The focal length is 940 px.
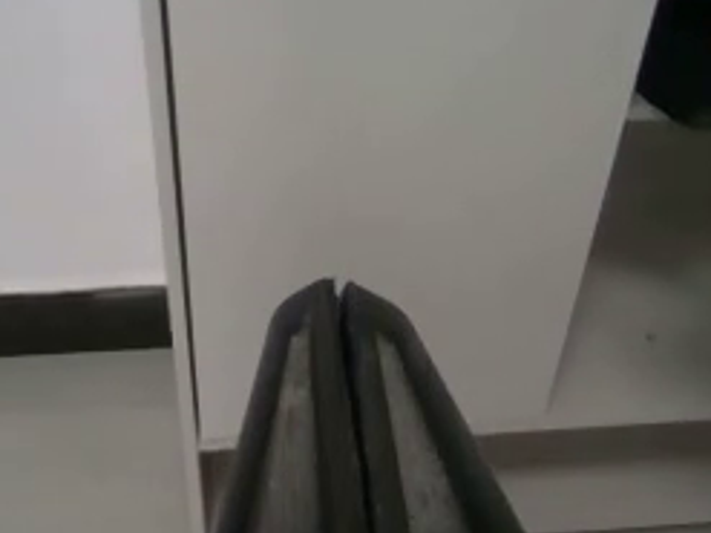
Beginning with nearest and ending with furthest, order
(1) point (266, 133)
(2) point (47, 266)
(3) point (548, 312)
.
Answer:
1. (1) point (266, 133)
2. (3) point (548, 312)
3. (2) point (47, 266)

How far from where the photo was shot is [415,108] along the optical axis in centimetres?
48.0

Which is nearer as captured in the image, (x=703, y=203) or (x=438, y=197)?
(x=438, y=197)

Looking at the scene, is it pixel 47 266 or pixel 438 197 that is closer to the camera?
pixel 438 197

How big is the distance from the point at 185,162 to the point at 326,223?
0.280 ft

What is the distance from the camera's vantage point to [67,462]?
2.454ft

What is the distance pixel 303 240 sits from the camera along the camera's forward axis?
20.18 inches

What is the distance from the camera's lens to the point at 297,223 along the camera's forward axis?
0.505m

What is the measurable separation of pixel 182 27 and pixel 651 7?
0.732ft

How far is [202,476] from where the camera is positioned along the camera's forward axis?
2.008 feet

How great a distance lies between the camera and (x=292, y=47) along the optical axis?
44.6 centimetres

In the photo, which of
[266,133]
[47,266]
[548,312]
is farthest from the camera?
[47,266]

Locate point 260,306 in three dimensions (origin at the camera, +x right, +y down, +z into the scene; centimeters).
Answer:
(-5.5, 2.3, 53.2)

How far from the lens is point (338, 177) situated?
19.45 inches

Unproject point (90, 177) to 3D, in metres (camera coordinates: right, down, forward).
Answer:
(-0.217, -0.073, 0.762)

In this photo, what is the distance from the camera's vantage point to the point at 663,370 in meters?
0.700

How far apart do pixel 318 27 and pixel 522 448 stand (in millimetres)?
426

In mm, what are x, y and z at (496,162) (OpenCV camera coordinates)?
(72, -53, 510)

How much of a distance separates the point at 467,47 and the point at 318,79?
7.3 centimetres

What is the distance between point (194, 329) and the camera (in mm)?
529

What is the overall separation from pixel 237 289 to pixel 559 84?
7.76 inches

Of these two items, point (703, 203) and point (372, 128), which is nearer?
point (372, 128)

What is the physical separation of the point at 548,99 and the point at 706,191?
1.375 feet
